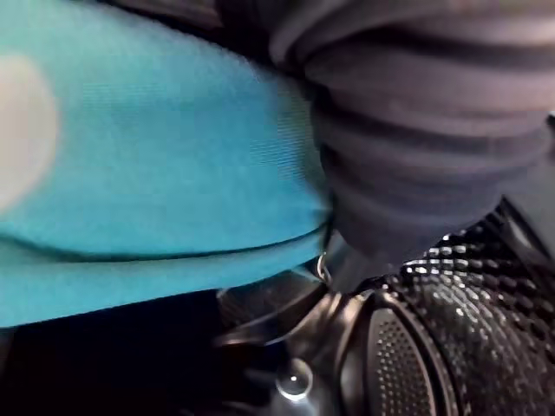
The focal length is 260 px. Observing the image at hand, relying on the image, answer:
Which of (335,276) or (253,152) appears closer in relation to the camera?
(253,152)

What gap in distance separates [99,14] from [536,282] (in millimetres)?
204

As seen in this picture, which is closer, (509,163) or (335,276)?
(509,163)

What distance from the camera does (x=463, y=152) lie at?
71mm

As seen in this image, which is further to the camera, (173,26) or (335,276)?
(335,276)

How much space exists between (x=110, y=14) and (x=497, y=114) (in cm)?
10.7

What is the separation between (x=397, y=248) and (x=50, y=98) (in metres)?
0.127

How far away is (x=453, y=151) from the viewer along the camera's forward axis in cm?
7.2

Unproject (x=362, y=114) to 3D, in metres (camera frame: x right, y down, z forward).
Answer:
(0.023, -0.030, 0.078)

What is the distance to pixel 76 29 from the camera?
8.1 centimetres

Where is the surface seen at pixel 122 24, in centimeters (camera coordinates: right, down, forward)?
(-4.3, -5.1, 6.9)

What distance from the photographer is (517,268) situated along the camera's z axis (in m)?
0.135

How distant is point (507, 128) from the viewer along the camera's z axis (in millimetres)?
63

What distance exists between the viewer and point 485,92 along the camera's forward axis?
6.0cm

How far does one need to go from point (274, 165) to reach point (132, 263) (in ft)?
0.164

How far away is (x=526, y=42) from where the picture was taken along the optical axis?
0.136 ft

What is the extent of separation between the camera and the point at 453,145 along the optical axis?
0.072 meters
